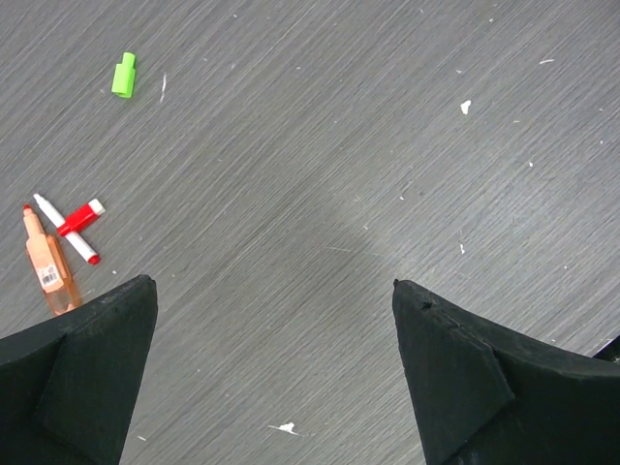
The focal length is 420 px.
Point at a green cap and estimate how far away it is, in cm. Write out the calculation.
Location: (124, 74)
Edge pixels: (121, 97), (128, 52)
Size in the image = √((128 - 121)² + (97 - 52)²) = 46 px
Real size ≈ 3.9 cm
Depth = focal length · real size / size in the image = 420 · 3.9 / 46 = 35.6 cm
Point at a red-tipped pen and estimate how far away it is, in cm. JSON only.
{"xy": [79, 244], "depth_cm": 34.4}
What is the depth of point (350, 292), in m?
0.319
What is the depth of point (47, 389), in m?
0.079
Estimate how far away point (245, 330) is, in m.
0.331
